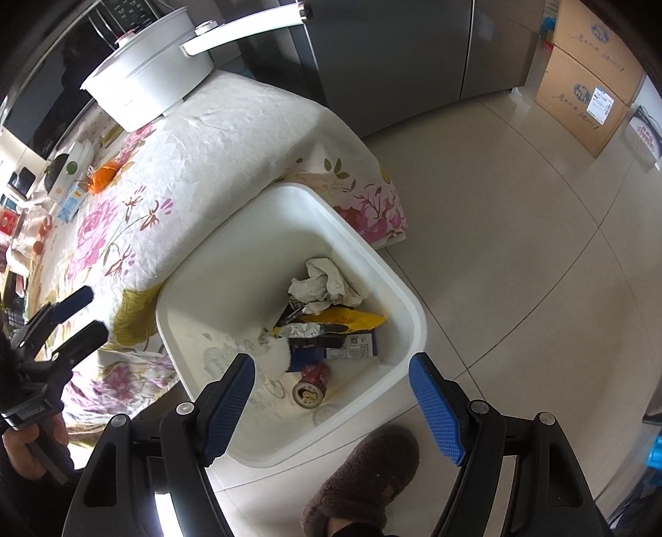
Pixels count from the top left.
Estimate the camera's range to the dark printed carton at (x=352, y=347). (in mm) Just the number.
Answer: 404
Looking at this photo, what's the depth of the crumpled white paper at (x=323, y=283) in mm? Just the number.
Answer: 375
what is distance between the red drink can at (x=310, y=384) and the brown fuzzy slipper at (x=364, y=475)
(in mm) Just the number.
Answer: 185
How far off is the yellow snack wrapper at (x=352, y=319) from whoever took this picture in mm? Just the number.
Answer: 348
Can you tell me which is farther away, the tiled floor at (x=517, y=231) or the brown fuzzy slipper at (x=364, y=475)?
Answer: tiled floor
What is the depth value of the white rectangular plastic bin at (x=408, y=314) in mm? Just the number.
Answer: 199
